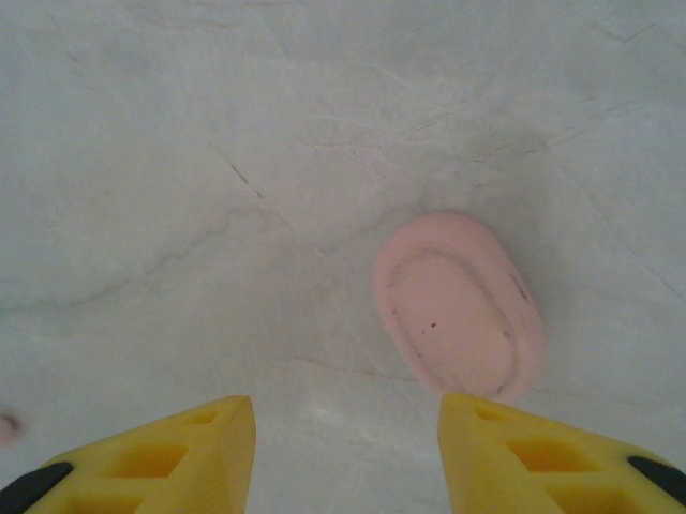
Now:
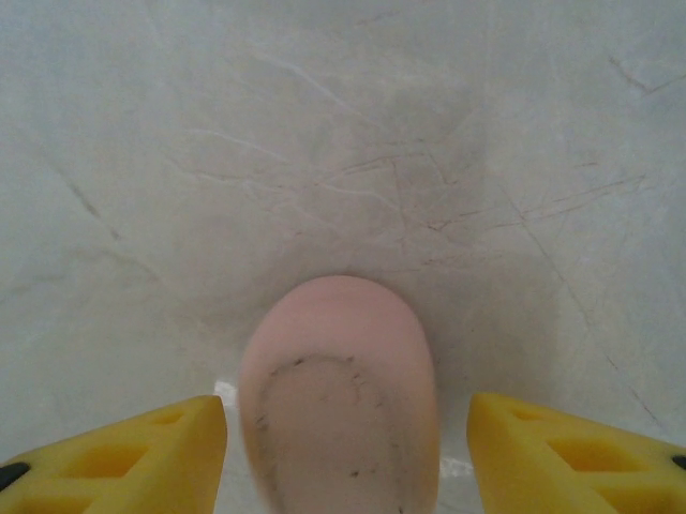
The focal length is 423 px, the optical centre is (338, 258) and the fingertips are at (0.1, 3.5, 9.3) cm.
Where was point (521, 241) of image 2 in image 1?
[544, 162]
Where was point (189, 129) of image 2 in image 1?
[307, 116]
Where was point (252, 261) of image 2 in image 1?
[352, 201]
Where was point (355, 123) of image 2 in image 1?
[417, 96]
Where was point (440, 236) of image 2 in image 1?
[483, 165]
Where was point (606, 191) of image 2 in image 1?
[604, 116]
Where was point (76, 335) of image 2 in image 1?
[233, 271]
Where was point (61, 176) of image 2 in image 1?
[225, 160]
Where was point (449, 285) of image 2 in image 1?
[495, 200]
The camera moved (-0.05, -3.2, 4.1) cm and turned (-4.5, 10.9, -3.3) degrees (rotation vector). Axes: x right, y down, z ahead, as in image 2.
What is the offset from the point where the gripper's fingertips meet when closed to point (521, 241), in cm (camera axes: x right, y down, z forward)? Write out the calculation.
Match in image 1: (544, 162)
Lens distortion: small
Without the rotation = (544, 162) rotated by (4.5, -10.9, 3.3) degrees = (460, 144)
Shift in y = 144 - 241 = -97 px
Pixels from centre = 144 - 258 = -114 px
Depth = (focal length * move down - pixels from centre * move ahead) / shift = (423 * (-3.2) - (-114) * 4.1) / (-97) = (-1353.6 - (-467.4)) / (-97) = -886.2 / (-97) = 9.1 cm
Right of the camera = (x - centre x) * depth / focal length = (521 - 338) * 9.1 / 423 = 3.9 cm
Down from the camera = (y - centre y) * depth / focal length = (241 - 258) * 9.1 / 423 = -0.4 cm
From the fingertips = (right, down, depth) - fingertips = (3.9, -0.4, 9.1) - (0.1, 3.5, 9.3) = (3.8, -3.9, -0.2) cm
Between the fingers? no
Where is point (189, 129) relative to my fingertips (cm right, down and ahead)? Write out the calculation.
Match in image 1: (307, 116)
Lens distortion: small
Without the rotation = (307, 116) rotated by (4.5, -10.9, 3.3) degrees = (232, 69)
Shift in y = 69 - 129 = -60 px
Pixels from centre = 69 - 258 = -189 px
Depth = (focal length * move down - pixels from centre * move ahead) / shift = (423 * (-3.2) - (-189) * 4.1) / (-60) = (-1353.6 - (-774.9)) / (-60) = -578.7 / (-60) = 9.6 cm
Right of the camera = (x - centre x) * depth / focal length = (189 - 338) * 9.6 / 423 = -3.4 cm
Down from the camera = (y - centre y) * depth / focal length = (129 - 258) * 9.6 / 423 = -2.9 cm
From the fingertips = (right, down, depth) - fingertips = (-3.4, -2.9, 9.6) - (0.1, 3.5, 9.3) = (-3.5, -6.4, 0.3) cm
Between the fingers? no
